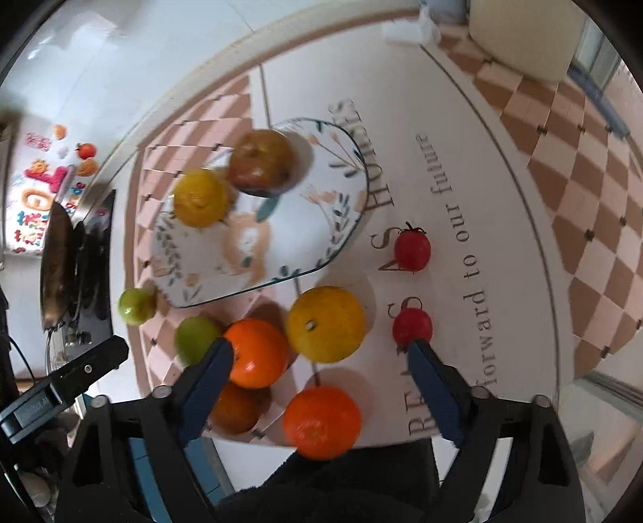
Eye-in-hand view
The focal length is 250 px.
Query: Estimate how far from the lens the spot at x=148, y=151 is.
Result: 368 millimetres
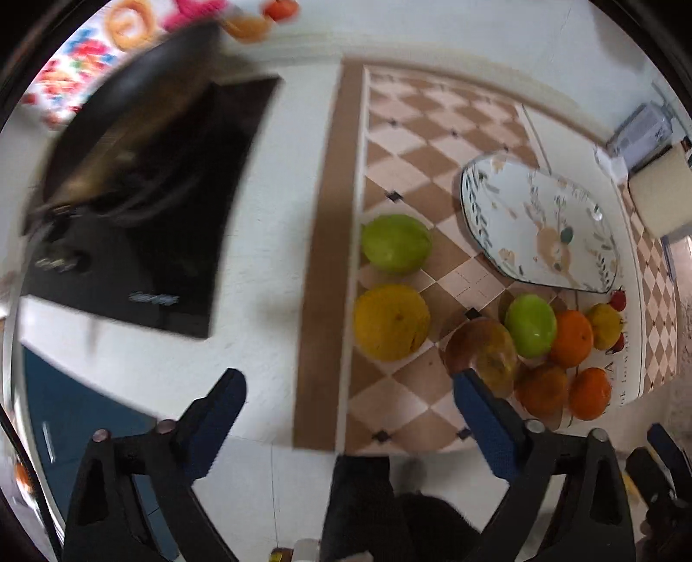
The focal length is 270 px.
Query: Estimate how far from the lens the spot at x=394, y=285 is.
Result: 212 millimetres
